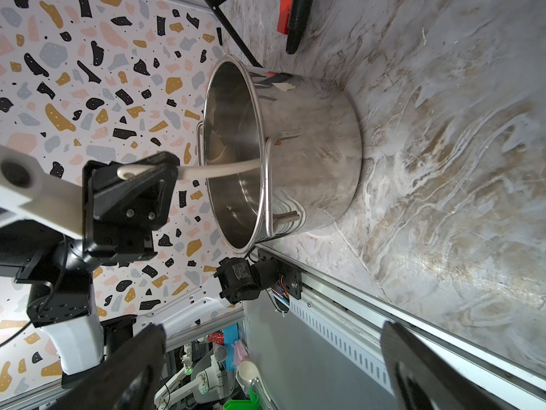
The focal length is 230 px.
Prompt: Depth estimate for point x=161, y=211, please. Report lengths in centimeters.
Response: About 23.9 cm

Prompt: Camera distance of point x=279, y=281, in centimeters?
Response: About 57.1 cm

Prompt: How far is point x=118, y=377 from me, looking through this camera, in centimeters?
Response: About 6.9 cm

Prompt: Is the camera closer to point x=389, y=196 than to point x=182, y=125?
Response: Yes

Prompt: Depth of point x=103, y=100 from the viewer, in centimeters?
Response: About 65.7 cm

